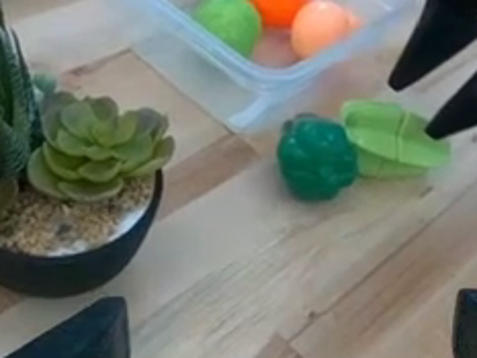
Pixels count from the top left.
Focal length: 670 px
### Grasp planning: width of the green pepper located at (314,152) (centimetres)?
Approx. 4.6 cm.

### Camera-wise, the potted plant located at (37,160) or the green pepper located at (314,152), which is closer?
The potted plant.

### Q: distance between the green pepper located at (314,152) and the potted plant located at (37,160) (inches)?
Approx. 6.4 in.

